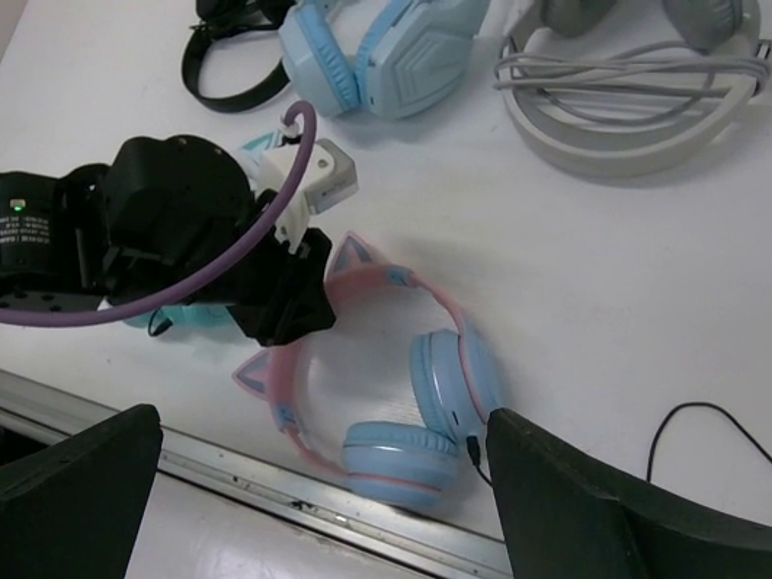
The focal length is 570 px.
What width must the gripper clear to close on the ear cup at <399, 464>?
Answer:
5.8 cm
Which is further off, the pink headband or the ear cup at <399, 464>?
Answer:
The pink headband
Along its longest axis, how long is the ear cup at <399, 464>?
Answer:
8.3 cm
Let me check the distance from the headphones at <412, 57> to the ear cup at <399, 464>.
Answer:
33.2 cm
